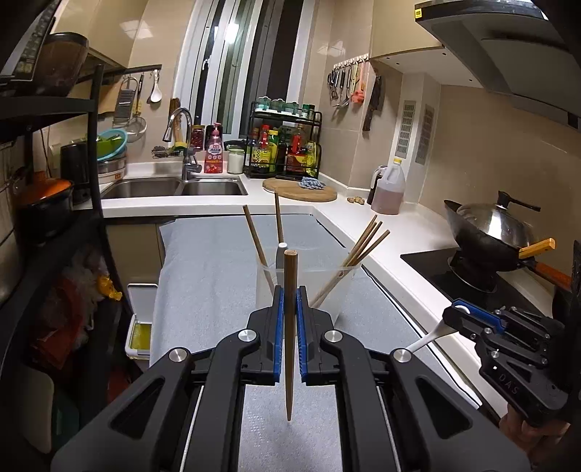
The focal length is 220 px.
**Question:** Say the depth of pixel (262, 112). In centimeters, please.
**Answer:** 102.8 cm

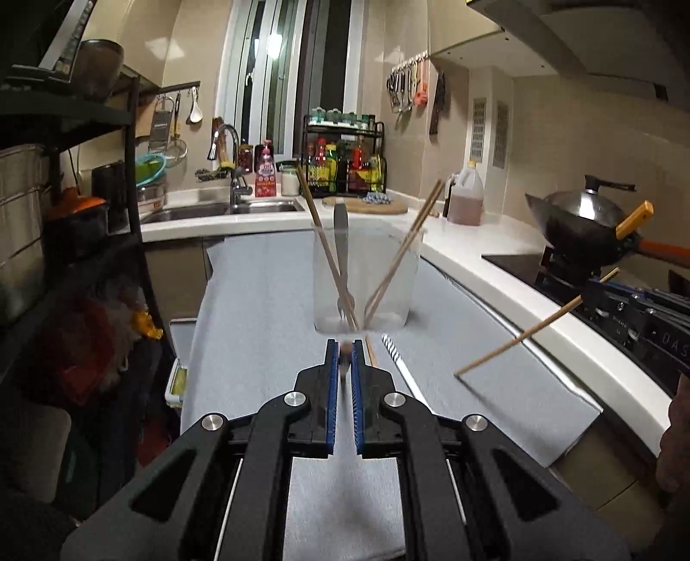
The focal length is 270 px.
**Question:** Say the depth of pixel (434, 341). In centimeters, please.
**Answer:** 36.9 cm

